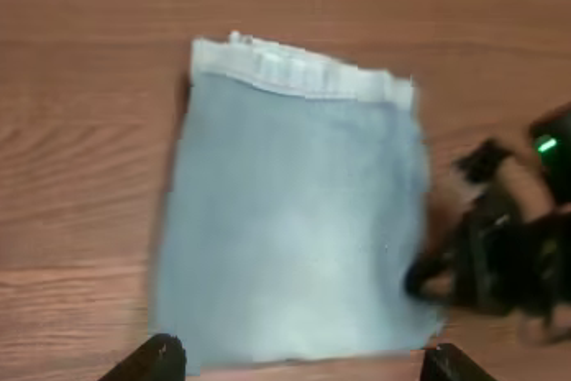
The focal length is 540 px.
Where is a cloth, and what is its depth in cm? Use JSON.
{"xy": [296, 219], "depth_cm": 48.0}
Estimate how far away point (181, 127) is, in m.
0.492
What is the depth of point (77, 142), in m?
0.462
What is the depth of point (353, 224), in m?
0.491
